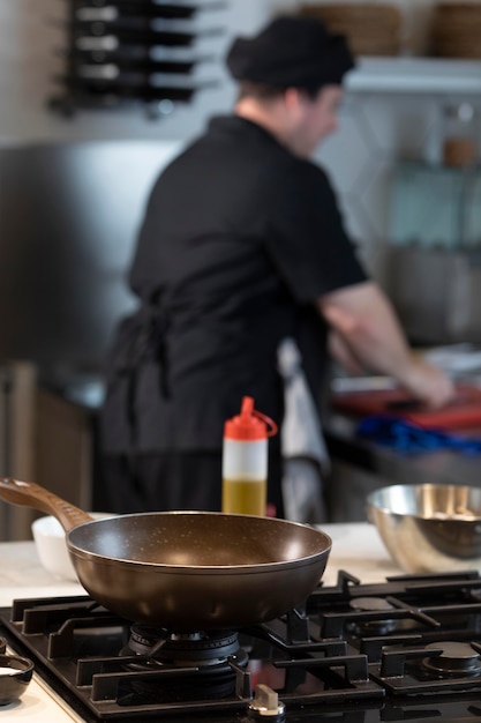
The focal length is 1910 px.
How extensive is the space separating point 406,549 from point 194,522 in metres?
0.37

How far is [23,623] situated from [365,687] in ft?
1.17

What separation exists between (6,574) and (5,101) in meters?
2.69

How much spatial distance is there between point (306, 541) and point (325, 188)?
2.14m

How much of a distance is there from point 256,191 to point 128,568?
2.27 meters

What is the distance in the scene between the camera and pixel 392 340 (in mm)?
3980

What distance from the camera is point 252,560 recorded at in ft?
5.69

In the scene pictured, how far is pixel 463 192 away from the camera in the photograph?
5.29m

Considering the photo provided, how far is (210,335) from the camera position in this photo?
3.77 metres

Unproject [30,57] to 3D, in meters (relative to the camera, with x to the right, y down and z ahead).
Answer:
(-0.50, -0.73, 4.60)

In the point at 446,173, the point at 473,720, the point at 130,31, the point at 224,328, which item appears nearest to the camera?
the point at 473,720

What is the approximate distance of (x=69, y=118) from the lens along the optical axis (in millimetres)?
4626

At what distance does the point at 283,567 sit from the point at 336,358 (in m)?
2.66

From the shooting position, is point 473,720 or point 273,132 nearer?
point 473,720

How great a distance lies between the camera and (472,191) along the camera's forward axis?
5.27 m

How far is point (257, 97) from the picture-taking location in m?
3.90

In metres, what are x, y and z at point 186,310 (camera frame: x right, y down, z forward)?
(-0.11, -0.10, 3.84)

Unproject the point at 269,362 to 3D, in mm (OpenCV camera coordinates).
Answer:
(57, 1, 3807)

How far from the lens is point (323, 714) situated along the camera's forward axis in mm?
1442

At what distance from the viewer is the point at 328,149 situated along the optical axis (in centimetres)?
535

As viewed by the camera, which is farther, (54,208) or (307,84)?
(54,208)

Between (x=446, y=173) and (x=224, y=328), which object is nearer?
(x=224, y=328)

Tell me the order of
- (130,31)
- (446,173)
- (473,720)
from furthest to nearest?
(446,173) → (130,31) → (473,720)
